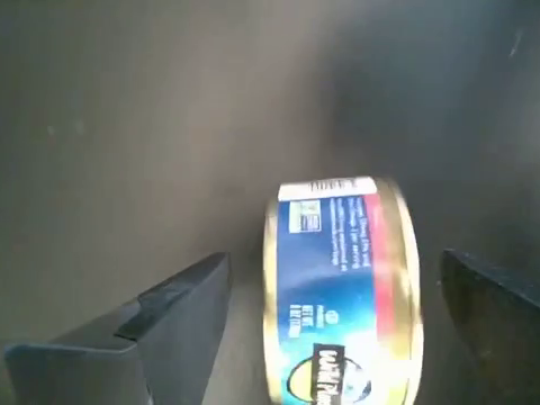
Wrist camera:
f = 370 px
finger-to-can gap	1.7 cm
